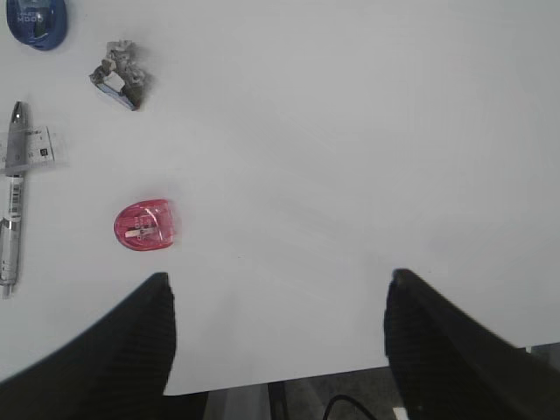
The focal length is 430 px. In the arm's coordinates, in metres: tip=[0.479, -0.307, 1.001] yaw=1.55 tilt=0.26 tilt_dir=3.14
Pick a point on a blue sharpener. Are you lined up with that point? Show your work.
Blue sharpener: at (37, 22)
Going straight down, the gripper lands at: (273, 180)
Offset right in the picture ≈ -0.165 m
Offset up in the picture ≈ 0.114 m
Picture right, in the arm's axes = (cos(yaw), sin(yaw)) = (cos(1.55), sin(1.55)) = (0.021, 1.000)
Picture up, in the arm's axes = (-sin(yaw), cos(yaw)) = (-1.000, 0.021)
Move = offset right × picture right + offset up × picture up = -0.165 × (0.021, 1.000) + 0.114 × (-1.000, 0.021) = (-0.117, -0.163) m
Goal = tip + move = (0.479, -0.307) + (-0.117, -0.163) = (0.362, -0.470) m
Length of the move = √((-0.117)² + (-0.163)²) = 0.201 m
Lined up (within 0.02 m)? 0.201 ≥ 0.02, so no
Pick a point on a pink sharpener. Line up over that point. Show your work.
Pink sharpener: at (146, 226)
Going straight down, the gripper lands at: (273, 180)
Offset right in the picture ≈ -0.094 m
Offset up in the picture ≈ -0.032 m
Picture right, in the arm's axes = (cos(yaw), sin(yaw)) = (cos(1.55), sin(1.55)) = (0.021, 1.000)
Picture up, in the arm's axes = (-sin(yaw), cos(yaw)) = (-1.000, 0.021)
Move = offset right × picture right + offset up × picture up = -0.094 × (0.021, 1.000) + (-0.032) × (-1.000, 0.021) = (0.030, -0.095) m
Goal = tip + move = (0.479, -0.307) + (0.030, -0.095) = (0.509, -0.402) m
Length of the move = √(0.030² + (-0.095)²) = 0.100 m
Lined up before the move (within 0.02 m)? 0.100 ≥ 0.02, so no
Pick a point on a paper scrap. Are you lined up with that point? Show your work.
Paper scrap: at (121, 74)
Going straight down, the gripper lands at: (273, 180)
Offset right in the picture ≈ -0.107 m
Offset up in the picture ≈ 0.077 m
Picture right, in the arm's axes = (cos(yaw), sin(yaw)) = (cos(1.55), sin(1.55)) = (0.021, 1.000)
Picture up, in the arm's axes = (-sin(yaw), cos(yaw)) = (-1.000, 0.021)
Move = offset right × picture right + offset up × picture up = -0.107 × (0.021, 1.000) + 0.077 × (-1.000, 0.021) = (-0.079, -0.105) m
Goal = tip + move = (0.479, -0.307) + (-0.079, -0.105) = (0.400, -0.412) m
Length of the move = √((-0.079)² + (-0.105)²) = 0.131 m
Lined up (within 0.02 m)? 0.131 ≥ 0.02, so no
